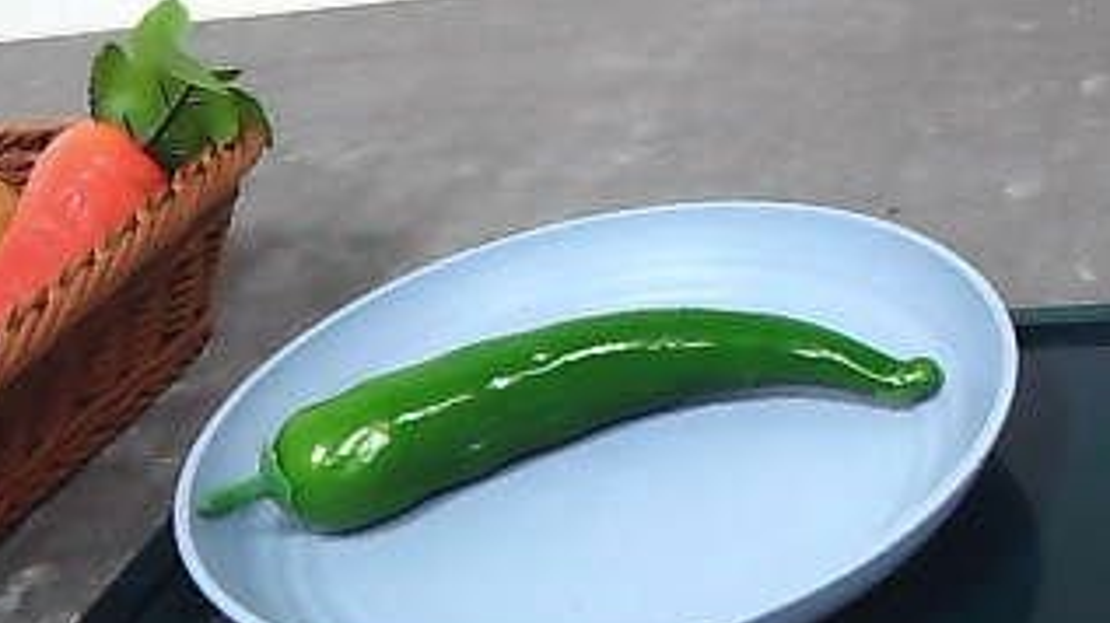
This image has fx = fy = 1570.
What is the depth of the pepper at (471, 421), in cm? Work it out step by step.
Physical size ≈ 14.5 cm
Edge pixels: (261, 469), (849, 337)
Size in pixels = sqrt((849 - 261)^2 + (469 - 337)^2) = 603 px
Distance from the camera = focal length * physical size / size in pixels = 1570 * 14.5 / 603 = 37.8 cm
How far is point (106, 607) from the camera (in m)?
0.377
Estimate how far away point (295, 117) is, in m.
0.683
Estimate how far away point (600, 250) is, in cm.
45.3
